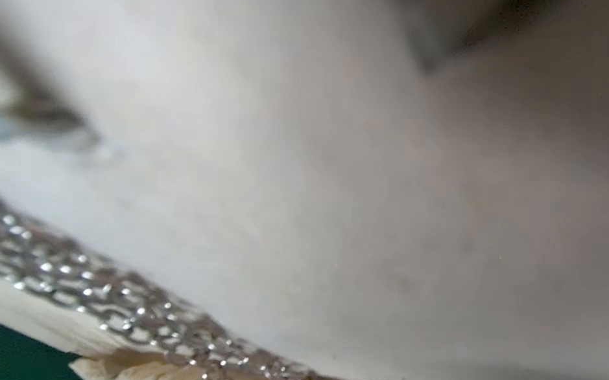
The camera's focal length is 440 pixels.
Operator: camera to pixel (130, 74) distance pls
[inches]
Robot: 2.0 in
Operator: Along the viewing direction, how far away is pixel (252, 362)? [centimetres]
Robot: 10.2 cm
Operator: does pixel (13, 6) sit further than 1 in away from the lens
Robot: yes
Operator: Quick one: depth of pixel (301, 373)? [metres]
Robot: 0.097 m
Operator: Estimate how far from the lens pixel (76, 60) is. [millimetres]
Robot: 53 mm
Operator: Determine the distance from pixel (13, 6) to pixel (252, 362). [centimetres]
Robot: 7.4 cm
